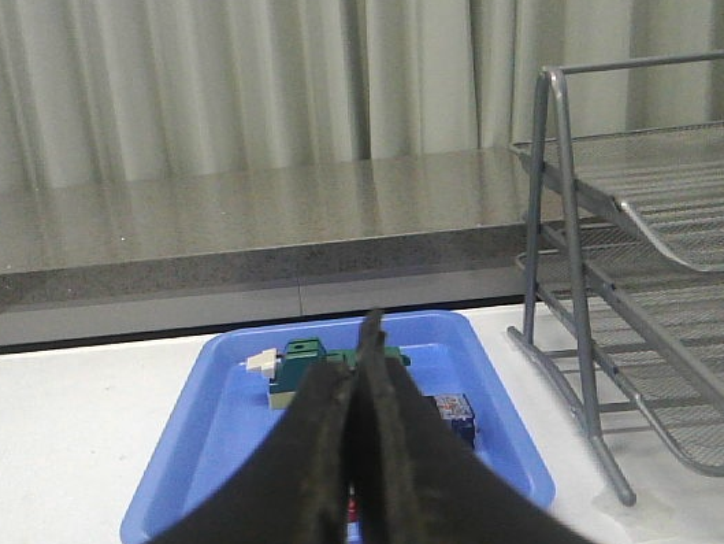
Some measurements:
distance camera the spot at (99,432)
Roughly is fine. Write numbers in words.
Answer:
fifty-nine centimetres
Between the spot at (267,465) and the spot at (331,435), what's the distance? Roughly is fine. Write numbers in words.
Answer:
one centimetre
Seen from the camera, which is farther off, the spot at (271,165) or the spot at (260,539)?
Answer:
the spot at (271,165)
